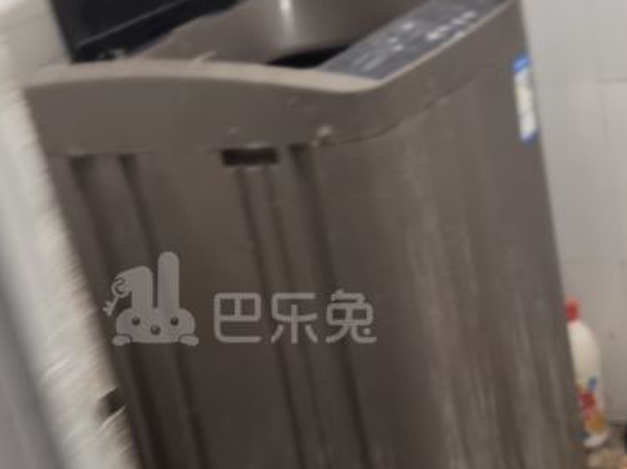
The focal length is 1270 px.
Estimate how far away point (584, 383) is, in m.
2.12
